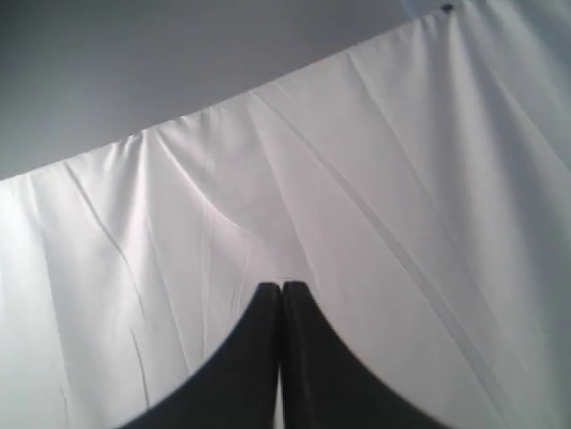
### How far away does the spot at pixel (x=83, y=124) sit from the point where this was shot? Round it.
About 110cm

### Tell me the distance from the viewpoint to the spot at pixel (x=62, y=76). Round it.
About 114cm

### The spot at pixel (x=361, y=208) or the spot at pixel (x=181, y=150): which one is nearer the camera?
The spot at pixel (x=361, y=208)

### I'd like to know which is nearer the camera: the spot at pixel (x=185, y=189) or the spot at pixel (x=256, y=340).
The spot at pixel (x=256, y=340)

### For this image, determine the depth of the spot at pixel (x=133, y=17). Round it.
About 111cm

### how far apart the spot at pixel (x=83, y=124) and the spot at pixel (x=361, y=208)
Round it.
About 72cm

